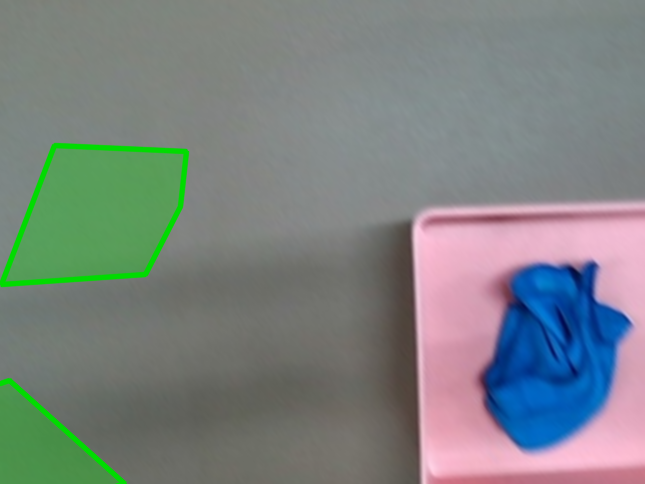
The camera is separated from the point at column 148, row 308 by 532 mm.
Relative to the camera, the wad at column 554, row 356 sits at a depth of 473 mm.
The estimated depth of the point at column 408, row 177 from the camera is 507 mm.
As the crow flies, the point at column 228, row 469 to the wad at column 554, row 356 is 286 mm.
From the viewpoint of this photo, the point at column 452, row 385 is 521 mm away.
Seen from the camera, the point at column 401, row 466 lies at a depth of 530 mm.
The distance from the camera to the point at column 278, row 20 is 504 mm.
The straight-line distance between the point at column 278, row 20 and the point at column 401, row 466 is 370 mm.
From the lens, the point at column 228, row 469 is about 540 mm away.
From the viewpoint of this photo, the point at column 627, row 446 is 516 mm away.
